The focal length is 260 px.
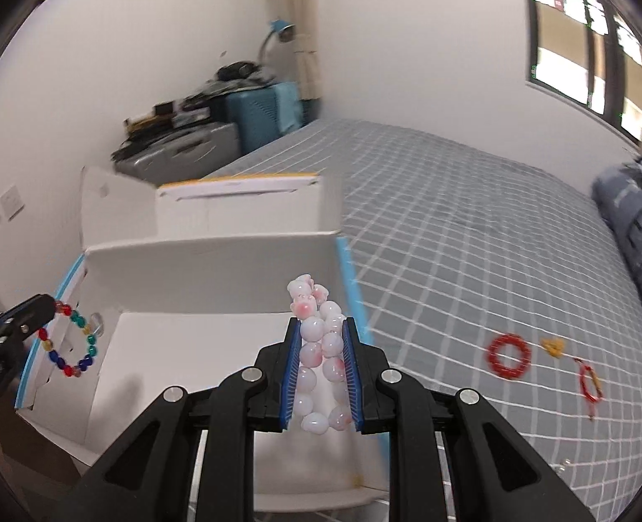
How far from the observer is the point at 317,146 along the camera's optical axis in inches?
34.82

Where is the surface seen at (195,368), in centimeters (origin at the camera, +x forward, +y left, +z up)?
(25.4, 14.7, -12.5)

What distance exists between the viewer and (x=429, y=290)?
360 mm

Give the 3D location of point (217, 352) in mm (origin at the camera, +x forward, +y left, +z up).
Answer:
(274, 123, -108)

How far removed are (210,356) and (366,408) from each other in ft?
0.856

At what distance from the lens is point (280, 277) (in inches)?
11.24

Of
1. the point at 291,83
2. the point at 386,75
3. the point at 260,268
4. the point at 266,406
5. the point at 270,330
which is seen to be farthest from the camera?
the point at 291,83

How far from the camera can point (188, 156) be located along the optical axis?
2.306 feet

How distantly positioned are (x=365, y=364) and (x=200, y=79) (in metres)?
1.197

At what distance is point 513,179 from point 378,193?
0.596 meters

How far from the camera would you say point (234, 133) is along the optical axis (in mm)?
835

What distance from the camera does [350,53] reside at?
2.931 ft

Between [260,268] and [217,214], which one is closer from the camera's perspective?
[260,268]

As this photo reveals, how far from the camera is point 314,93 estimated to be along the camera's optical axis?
101.1 cm

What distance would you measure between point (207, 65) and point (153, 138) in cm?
45.0

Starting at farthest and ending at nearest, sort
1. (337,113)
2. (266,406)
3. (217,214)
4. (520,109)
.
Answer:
(337,113), (520,109), (217,214), (266,406)

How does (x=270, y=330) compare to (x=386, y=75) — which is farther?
(x=386, y=75)

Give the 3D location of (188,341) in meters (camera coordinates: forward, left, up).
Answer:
(0.281, 0.167, -0.101)

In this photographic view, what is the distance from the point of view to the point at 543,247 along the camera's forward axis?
474mm

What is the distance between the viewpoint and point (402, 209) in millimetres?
569

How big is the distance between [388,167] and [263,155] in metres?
0.428

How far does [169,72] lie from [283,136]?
591 millimetres
